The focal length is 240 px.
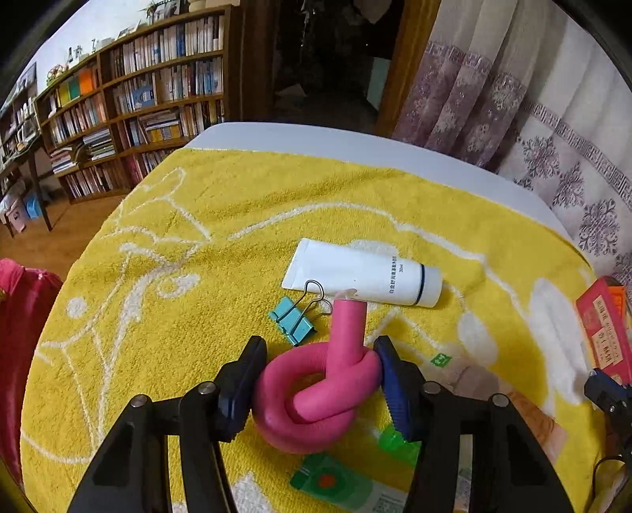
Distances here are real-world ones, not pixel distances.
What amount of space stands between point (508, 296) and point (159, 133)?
1641 mm

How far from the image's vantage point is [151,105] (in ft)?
2.748

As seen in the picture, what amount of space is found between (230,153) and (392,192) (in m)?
0.207

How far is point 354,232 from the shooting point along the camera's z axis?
0.637ft

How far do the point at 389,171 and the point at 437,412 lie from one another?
0.282m

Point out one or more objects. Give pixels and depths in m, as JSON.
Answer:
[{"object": "white tube", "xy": [367, 276], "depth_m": 0.147}, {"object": "knot", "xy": [316, 391], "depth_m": 0.088}, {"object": "teal binder clip", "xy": [294, 322], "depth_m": 0.132}, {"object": "green-and-white tube", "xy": [336, 483], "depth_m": 0.082}]

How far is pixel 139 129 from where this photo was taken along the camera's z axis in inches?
36.89

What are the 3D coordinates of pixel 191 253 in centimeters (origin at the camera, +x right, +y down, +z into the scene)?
(-9.4, -1.8, 16.0)

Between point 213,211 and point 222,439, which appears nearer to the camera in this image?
point 222,439

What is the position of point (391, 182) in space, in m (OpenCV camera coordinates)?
(0.084, -0.111, 0.260)

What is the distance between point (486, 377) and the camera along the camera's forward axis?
4.26 inches

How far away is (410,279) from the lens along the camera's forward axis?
141 mm

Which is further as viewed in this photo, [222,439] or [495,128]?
[495,128]

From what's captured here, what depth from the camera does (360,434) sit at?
0.104 meters

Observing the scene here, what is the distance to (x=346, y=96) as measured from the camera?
2952 mm

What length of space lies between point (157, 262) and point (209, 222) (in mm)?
55

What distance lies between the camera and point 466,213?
247 millimetres

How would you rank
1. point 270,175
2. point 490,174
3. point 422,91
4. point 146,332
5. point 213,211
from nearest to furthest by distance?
point 146,332
point 213,211
point 270,175
point 490,174
point 422,91
